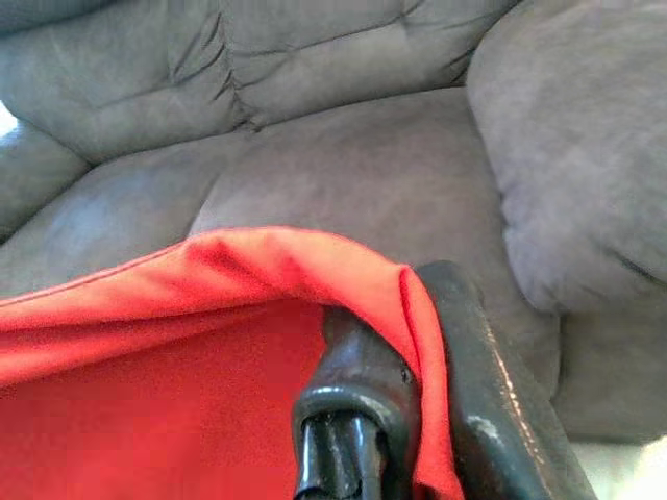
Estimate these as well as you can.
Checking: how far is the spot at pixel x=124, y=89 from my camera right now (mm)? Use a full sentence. Looking through the camera, the spot at pixel x=124, y=89 is about 950 millimeters away.
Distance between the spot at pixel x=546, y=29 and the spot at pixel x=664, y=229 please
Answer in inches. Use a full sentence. The straight-line distance between the spot at pixel x=546, y=29 and the spot at pixel x=664, y=229 is 14.5 inches.
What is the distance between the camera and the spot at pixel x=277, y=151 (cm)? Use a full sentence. The spot at pixel x=277, y=151 is at a depth of 74.8 centimeters.
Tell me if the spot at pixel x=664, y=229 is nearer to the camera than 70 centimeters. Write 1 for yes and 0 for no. 1
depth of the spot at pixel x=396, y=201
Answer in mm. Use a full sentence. The spot at pixel x=396, y=201 is at a depth of 540 millimeters.
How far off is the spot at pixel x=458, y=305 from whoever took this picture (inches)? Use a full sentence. From the lens, the spot at pixel x=458, y=305 is about 2.6 inches away.
